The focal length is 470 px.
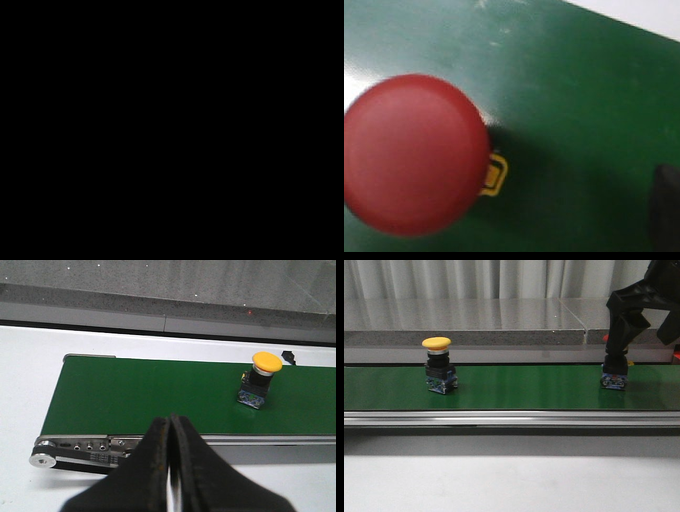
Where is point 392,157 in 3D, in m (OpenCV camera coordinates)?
(-0.026, 0.007, 0.103)

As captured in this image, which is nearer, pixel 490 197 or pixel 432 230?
pixel 432 230

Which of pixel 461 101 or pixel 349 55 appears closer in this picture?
pixel 461 101

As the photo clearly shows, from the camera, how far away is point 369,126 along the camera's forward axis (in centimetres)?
10.3

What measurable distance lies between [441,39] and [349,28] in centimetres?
3.7

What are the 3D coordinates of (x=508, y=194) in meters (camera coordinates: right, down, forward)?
(-0.002, 0.026, 0.187)

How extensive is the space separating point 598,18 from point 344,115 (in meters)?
0.121

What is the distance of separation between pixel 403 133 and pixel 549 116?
9.5 centimetres

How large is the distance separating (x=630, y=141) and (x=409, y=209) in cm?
11.4

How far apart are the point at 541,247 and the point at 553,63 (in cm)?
7.2

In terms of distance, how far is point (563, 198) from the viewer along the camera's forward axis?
189mm

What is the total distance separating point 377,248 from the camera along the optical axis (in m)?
0.181

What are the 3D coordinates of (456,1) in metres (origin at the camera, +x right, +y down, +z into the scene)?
(-0.023, -0.051, 0.188)

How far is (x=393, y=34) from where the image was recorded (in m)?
0.185

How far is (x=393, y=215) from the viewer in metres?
0.103

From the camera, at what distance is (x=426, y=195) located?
103mm

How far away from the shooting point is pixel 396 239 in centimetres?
18.2

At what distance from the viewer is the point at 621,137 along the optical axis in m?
0.193

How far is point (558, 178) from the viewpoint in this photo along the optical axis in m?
0.189

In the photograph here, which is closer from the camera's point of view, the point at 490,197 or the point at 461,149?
the point at 461,149

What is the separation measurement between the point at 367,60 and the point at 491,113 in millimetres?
53
